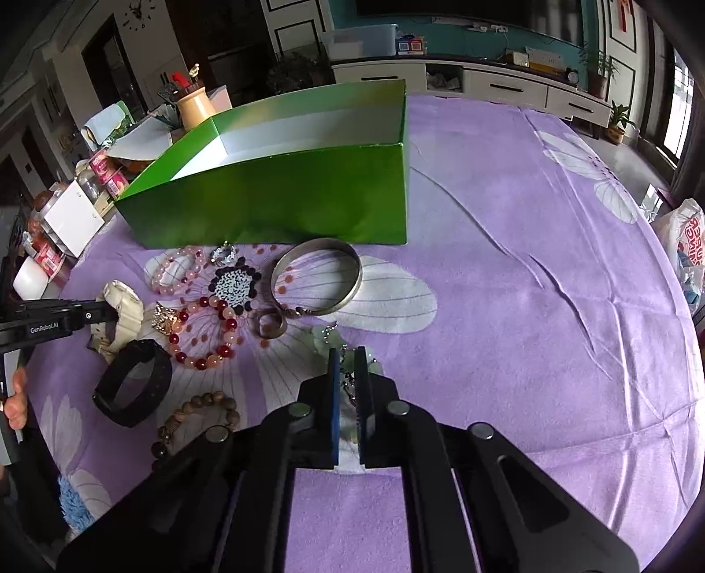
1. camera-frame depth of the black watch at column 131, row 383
Around 14.7 cm.
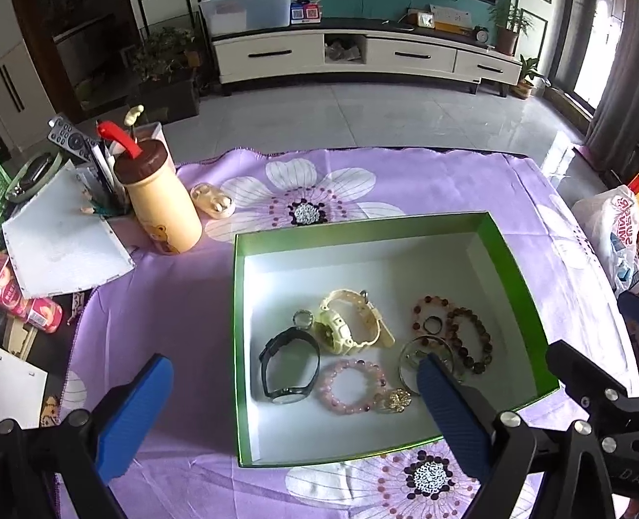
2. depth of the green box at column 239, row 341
Around 23.5 cm.
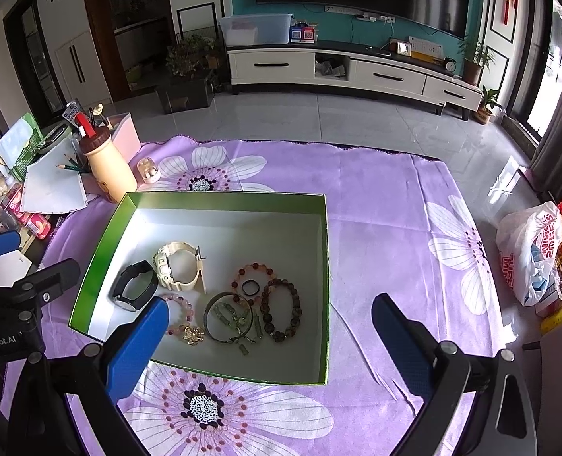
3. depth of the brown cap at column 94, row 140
Around 28.7 cm.
